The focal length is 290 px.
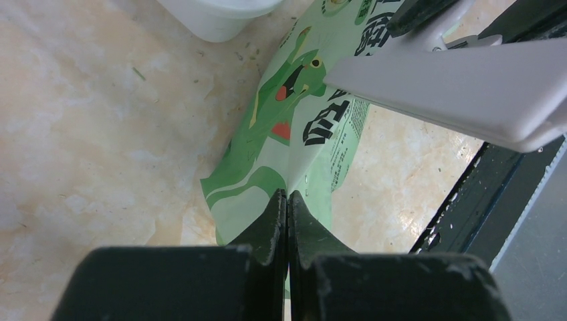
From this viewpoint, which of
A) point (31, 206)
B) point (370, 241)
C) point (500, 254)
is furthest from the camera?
point (500, 254)

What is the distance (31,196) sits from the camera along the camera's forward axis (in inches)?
9.38

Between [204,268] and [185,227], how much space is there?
26.7 cm

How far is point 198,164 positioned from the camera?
0.282 m

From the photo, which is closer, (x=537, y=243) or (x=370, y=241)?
(x=370, y=241)

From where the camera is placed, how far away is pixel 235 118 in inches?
11.51

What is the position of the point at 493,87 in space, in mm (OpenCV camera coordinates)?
(47, -17, 66)

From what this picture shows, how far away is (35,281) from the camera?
0.786 feet

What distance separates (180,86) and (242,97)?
0.195 feet

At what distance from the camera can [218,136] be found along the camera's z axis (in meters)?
0.287

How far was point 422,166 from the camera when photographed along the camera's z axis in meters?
0.373

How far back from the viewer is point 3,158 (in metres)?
0.232

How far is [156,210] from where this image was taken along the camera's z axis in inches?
10.62

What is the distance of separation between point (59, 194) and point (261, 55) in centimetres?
22.5

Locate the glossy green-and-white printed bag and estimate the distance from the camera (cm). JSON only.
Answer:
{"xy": [295, 134], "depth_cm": 16.9}

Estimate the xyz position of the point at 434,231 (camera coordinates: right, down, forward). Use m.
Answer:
(0.193, 0.094, 0.379)

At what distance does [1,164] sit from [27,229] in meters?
0.057

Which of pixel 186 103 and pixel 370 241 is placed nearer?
pixel 186 103
